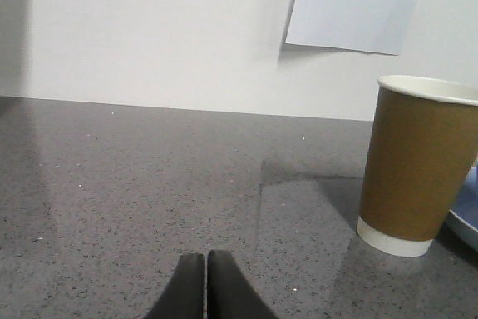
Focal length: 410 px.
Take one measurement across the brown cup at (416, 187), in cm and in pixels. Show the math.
True size ~ 14.6 cm
Endpoints: (407, 255), (433, 79)
Size in the image = sqrt((433 - 407)**2 + (255 - 79)**2) = 178 px
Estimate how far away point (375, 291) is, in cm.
27.1
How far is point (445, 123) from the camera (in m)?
0.278
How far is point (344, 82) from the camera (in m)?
0.682
